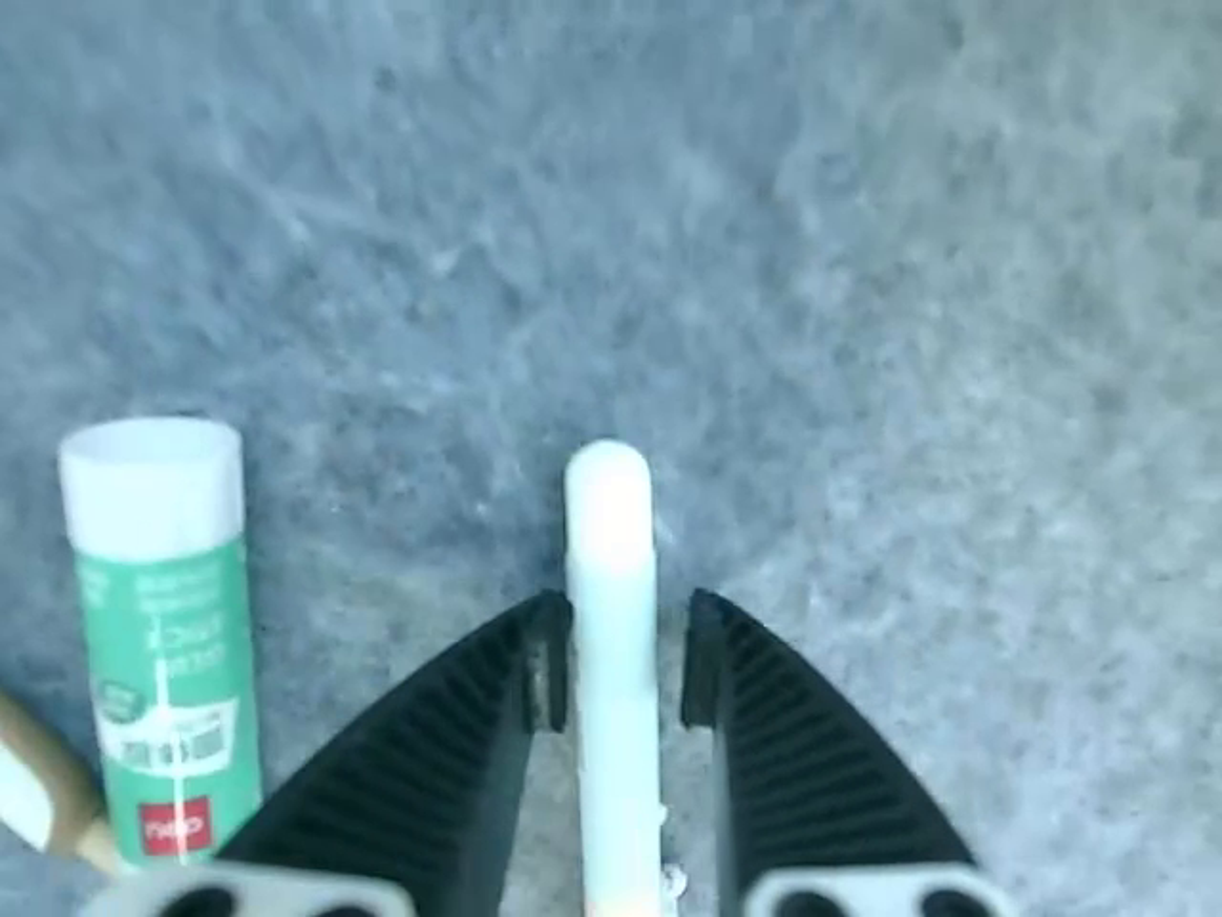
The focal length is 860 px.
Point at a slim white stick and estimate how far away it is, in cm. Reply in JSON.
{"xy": [613, 528], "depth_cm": 11.3}
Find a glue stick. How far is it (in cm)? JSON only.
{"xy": [163, 612], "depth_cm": 10.7}
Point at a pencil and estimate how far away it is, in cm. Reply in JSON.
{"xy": [41, 795], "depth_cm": 12.6}
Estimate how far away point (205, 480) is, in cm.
10.4
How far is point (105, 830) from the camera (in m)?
0.13
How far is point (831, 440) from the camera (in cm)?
11.6
